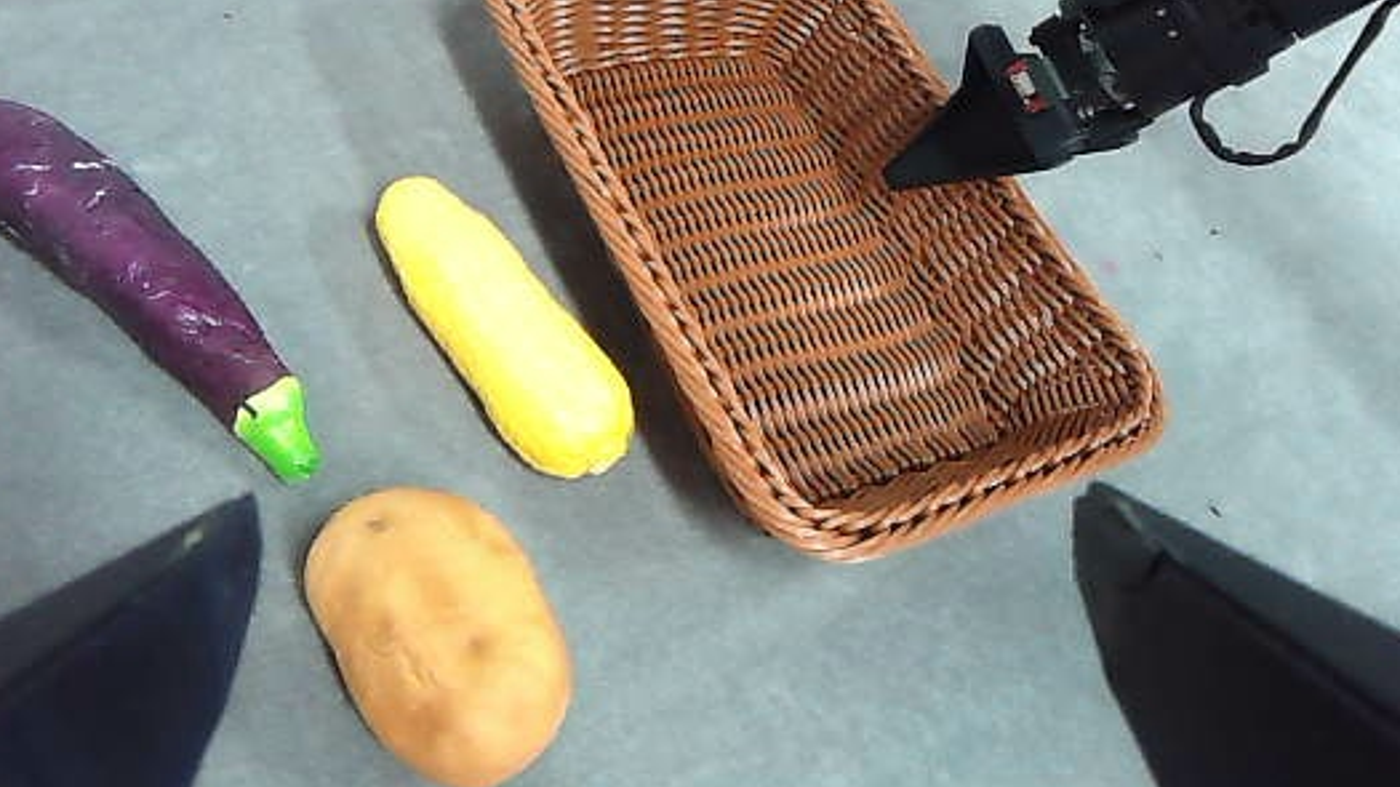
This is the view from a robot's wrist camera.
Q1. open gripper how much for the corn?
A1. 45 mm

Q2. Give the depth of the potato relative to the camera.
A2. 330 mm

Q3. Please compute the straight-line distance between the eggplant at (x=126, y=278) and the corn at (x=502, y=324).
A3. 121 mm

Q4. Depth of the corn from the viewer?
A4. 422 mm

